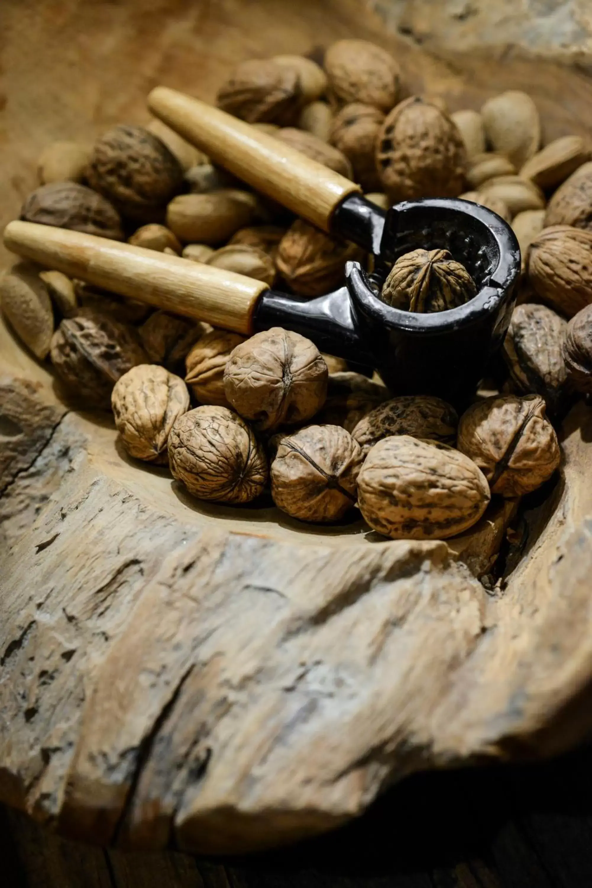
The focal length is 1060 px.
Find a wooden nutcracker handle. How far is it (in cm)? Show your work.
Position in the image: (255, 155)
Endpoints: (150, 93), (336, 205)
Span in the image = sqrt((336 - 150)^2 + (205 - 93)^2) = 217 px
Actual span: about 8.4 cm
Depth = focal length * actual span / span in the image = 1060 * 8.4 / 217 = 41.0 cm
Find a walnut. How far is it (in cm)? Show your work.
Position in the image: (420, 489)
Endpoints: (358, 479), (488, 500)
Span in the image = sqrt((488 - 358)^2 + (500 - 479)^2) = 132 px
Actual span: about 4.1 cm
Depth = focal length * actual span / span in the image = 1060 * 4.1 / 132 = 32.9 cm
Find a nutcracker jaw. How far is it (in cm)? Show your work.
Position in the image: (411, 334)
Endpoints: (259, 329), (517, 270)
Span in the image = sqrt((517 - 259)^2 + (329 - 270)^2) = 265 px
Actual span: about 9.1 cm
Depth = focal length * actual span / span in the image = 1060 * 9.1 / 265 = 36.4 cm
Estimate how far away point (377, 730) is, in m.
0.28
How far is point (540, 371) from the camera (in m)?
0.36
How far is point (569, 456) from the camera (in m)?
0.35
